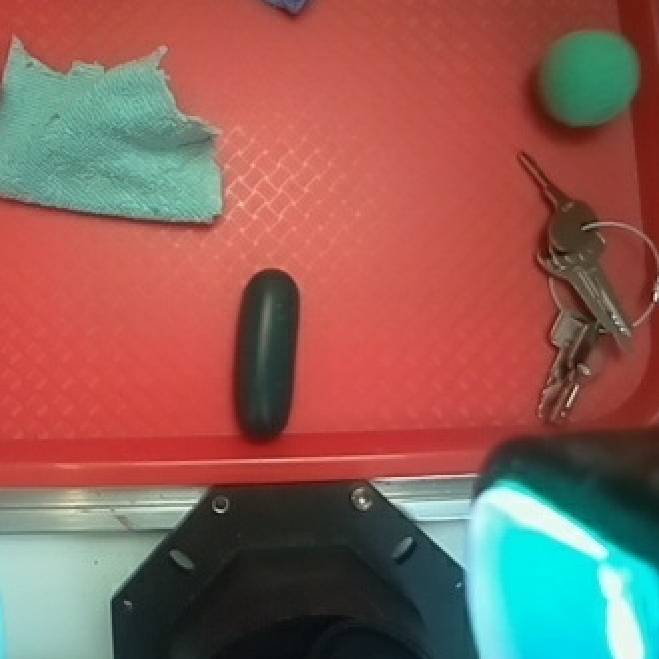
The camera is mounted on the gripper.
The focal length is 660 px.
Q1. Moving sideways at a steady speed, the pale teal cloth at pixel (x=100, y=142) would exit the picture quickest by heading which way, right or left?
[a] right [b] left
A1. [b]

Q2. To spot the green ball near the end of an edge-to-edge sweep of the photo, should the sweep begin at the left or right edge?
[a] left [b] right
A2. [a]

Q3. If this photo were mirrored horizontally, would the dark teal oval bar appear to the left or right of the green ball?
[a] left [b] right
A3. [b]

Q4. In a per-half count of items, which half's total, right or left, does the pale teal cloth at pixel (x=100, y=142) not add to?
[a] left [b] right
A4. [b]

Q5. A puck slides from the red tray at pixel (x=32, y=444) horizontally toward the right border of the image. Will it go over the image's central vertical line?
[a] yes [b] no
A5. [a]

